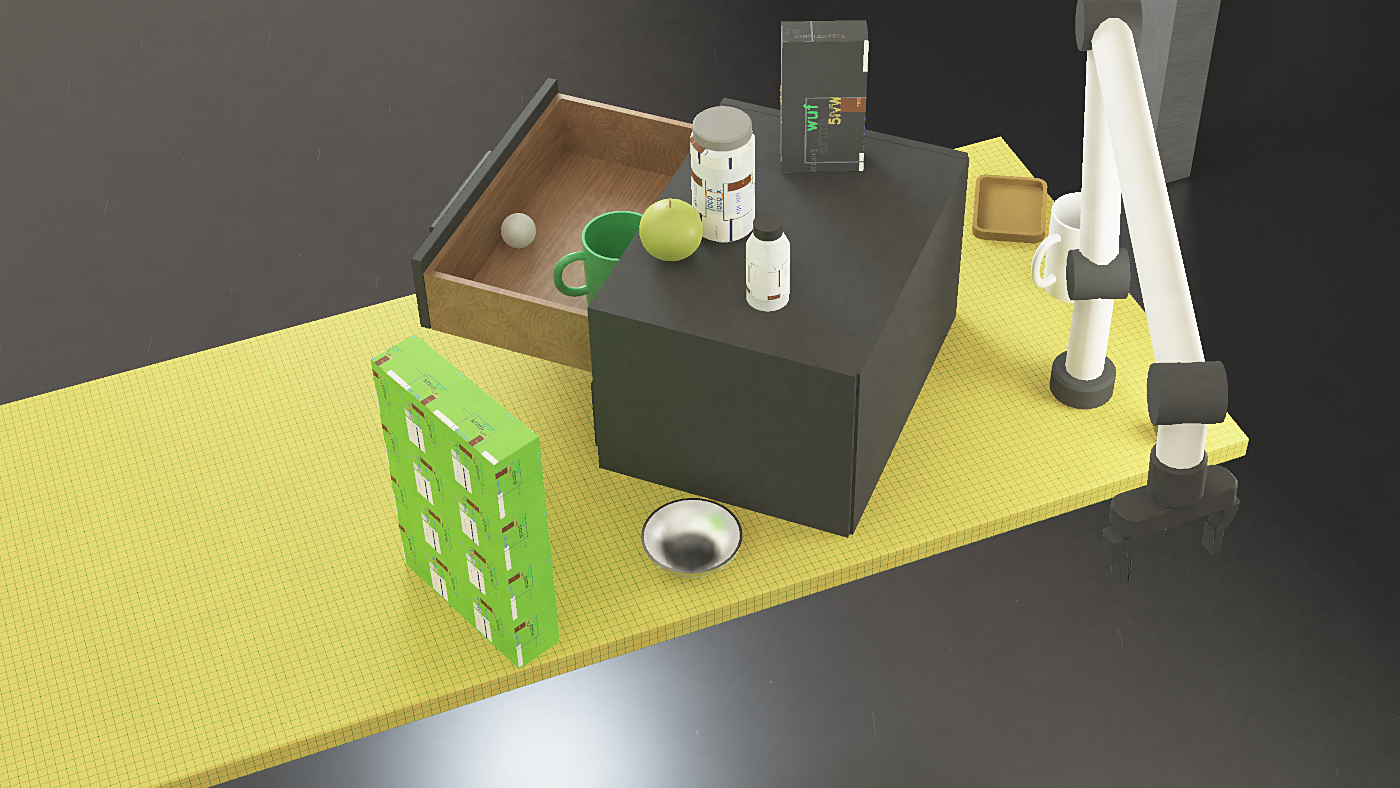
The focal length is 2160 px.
In three-dimensional space, how far apart are the tray located at 1010,209 and the bottle located at 767,264? A rough figure will do.
0.6 metres
What depth would a depth sensor at the camera report for the box located at 823,95? A rough figure will do.
2.3 metres
between the tray located at 1010,209 and the bottle located at 767,264 which is further from camera
The tray
Estimate depth: pixel 14,205. A rough figure will do.
3.9 metres
Need depth of pixel 8,5 from the camera. A rough figure will do.
4.4 metres
Compared with pixel 77,719, is pixel 960,270 closer to the camera? (Y/N)
N
Say the depth of pixel 863,173. A rough figure will do.
2.4 metres
